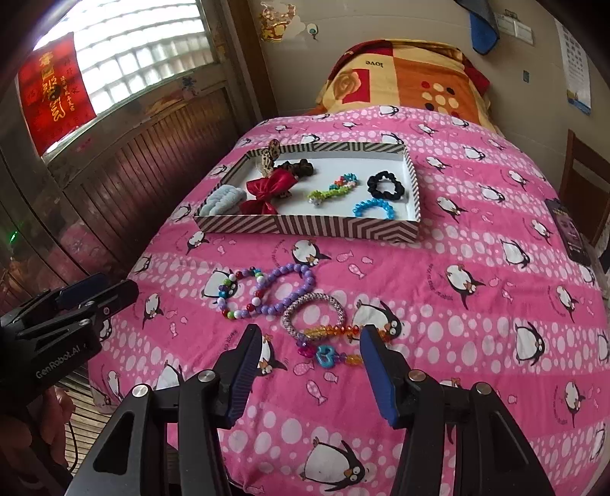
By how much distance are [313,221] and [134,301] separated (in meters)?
0.213

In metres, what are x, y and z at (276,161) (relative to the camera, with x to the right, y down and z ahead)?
(-0.064, -0.230, 0.458)

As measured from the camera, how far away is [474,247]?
0.820 ft

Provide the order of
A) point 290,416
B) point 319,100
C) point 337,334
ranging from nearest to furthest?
point 290,416
point 337,334
point 319,100

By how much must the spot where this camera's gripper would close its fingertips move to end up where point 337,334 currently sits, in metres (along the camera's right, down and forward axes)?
(0.028, 0.025, 0.089)

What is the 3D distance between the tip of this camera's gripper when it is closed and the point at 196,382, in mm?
71

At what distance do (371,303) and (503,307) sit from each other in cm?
16.1

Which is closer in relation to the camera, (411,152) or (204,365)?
(204,365)

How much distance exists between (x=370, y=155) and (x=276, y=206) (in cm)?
21.1

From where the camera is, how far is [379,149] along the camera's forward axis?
386mm

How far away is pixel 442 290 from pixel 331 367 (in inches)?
5.66

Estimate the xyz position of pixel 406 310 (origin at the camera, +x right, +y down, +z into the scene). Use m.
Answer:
(0.102, 0.041, 0.222)

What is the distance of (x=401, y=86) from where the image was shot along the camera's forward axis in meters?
0.482

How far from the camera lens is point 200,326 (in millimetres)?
252

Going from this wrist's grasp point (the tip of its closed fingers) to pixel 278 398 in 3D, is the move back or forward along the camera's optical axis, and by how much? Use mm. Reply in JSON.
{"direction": "forward", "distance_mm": 60}

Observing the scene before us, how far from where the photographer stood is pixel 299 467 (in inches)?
5.72

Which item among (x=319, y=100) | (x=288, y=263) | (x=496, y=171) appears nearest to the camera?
(x=288, y=263)

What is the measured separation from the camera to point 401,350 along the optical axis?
198mm

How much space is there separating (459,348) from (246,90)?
3.205 ft

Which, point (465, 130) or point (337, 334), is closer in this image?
point (337, 334)

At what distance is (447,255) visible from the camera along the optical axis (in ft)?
0.828

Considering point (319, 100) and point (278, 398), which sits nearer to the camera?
point (278, 398)

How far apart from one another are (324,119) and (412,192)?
1.319ft

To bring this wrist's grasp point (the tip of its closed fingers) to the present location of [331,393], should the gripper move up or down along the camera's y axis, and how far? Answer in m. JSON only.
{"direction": "down", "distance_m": 0.071}

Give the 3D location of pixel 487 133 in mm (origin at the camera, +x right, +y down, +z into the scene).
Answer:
(470, -356, 395)

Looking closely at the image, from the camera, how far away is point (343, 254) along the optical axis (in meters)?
0.280

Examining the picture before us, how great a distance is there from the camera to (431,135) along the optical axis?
0.420m
